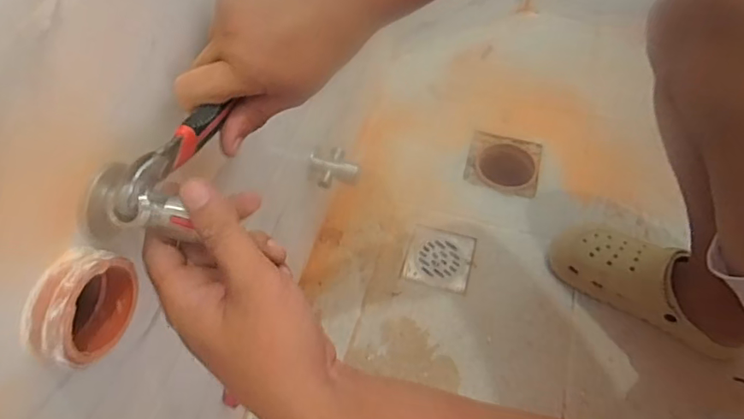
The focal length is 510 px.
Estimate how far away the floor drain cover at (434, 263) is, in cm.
80.3
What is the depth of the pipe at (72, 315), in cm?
28.5
